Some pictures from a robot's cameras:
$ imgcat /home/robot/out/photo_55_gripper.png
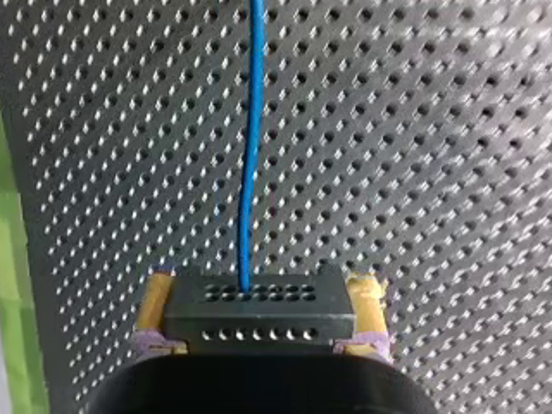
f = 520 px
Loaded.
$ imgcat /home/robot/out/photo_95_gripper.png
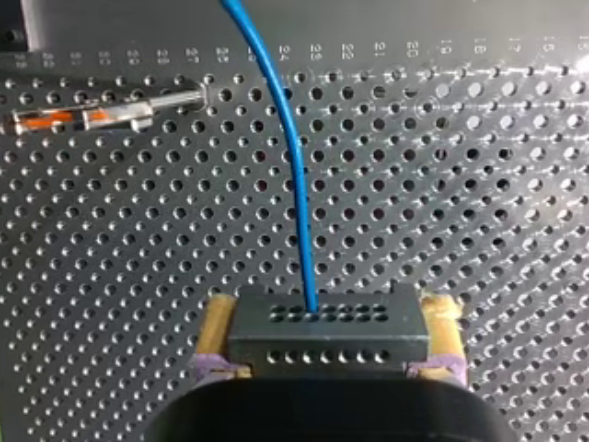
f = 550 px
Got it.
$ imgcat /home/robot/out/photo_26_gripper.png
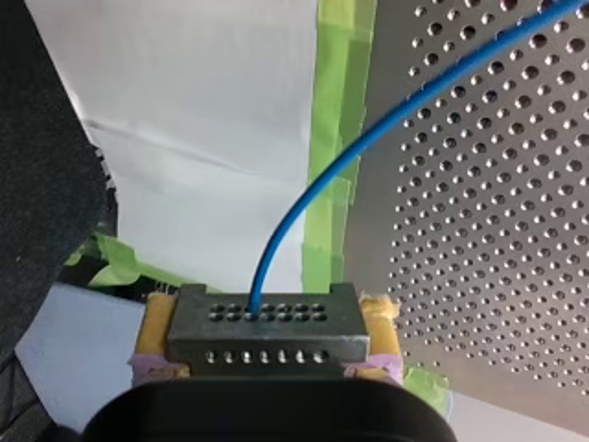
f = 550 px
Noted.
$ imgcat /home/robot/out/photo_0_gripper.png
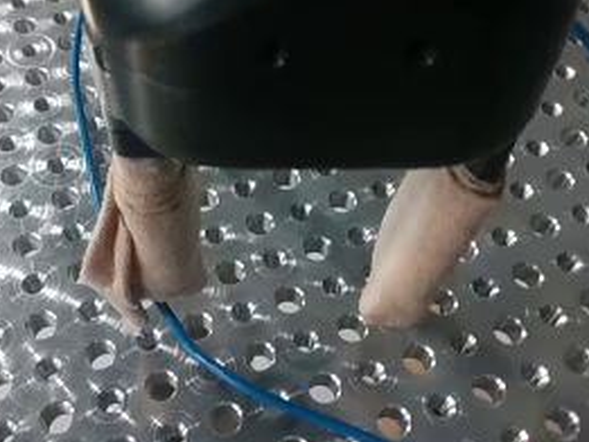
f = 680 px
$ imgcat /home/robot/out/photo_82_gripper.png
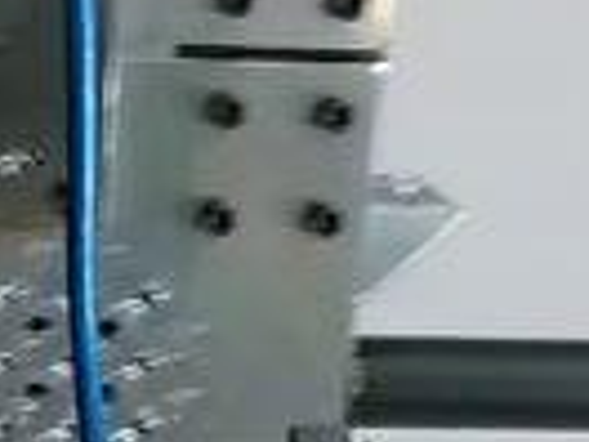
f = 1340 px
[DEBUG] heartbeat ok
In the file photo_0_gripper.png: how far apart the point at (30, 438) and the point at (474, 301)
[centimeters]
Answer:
13.0cm
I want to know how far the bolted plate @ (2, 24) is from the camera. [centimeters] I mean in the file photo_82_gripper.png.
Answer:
34.9cm
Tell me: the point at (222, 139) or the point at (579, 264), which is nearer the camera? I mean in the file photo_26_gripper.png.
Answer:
the point at (579, 264)
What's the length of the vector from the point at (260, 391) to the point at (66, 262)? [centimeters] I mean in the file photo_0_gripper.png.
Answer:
7.2cm
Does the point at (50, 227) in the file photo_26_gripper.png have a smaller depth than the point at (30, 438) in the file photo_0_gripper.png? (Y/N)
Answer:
N
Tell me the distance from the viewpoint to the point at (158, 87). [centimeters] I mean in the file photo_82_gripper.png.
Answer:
36.5cm
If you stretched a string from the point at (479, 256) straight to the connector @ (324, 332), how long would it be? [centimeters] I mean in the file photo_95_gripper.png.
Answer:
28.9cm
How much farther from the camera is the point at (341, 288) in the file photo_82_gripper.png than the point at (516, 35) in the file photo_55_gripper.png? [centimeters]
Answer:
6.3cm
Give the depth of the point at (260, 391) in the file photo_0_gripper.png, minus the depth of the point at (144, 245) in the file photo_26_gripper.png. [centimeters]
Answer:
-50.0cm
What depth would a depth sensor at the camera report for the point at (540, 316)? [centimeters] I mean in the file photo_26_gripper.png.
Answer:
47.6cm
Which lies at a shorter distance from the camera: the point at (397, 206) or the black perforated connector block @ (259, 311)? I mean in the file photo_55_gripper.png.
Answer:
the black perforated connector block @ (259, 311)
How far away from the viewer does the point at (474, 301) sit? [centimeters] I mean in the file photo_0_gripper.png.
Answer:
20.5cm
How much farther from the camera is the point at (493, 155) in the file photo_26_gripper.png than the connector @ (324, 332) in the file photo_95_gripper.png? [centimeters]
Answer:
28.6cm
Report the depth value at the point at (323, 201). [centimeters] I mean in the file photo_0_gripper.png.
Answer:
22.3cm
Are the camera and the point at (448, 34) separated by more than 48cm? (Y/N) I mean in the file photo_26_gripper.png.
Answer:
N
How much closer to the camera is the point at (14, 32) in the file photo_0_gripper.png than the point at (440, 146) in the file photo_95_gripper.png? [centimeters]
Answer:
9.5cm
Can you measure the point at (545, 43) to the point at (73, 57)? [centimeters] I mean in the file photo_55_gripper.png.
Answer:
31.3cm
